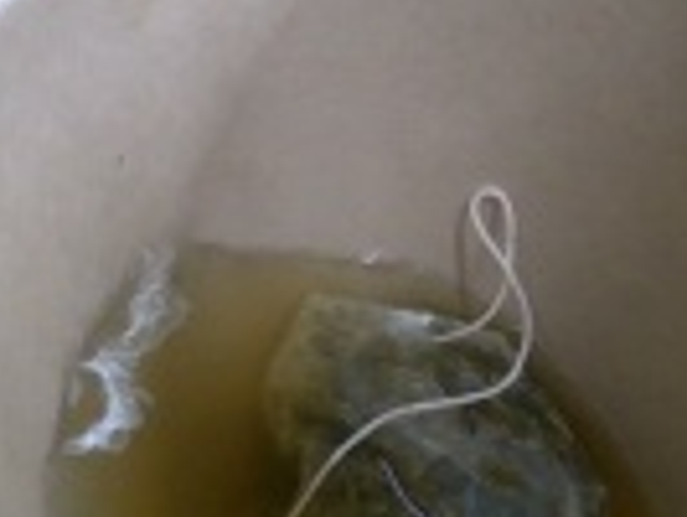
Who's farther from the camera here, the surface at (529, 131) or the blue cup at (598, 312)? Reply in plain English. This photo doesn't show any blue cup.
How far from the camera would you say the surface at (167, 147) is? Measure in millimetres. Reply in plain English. Roughly 114 millimeters from the viewpoint.
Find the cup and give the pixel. (493, 317)
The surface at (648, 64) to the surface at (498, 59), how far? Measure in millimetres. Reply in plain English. About 17 millimeters, straight-line.
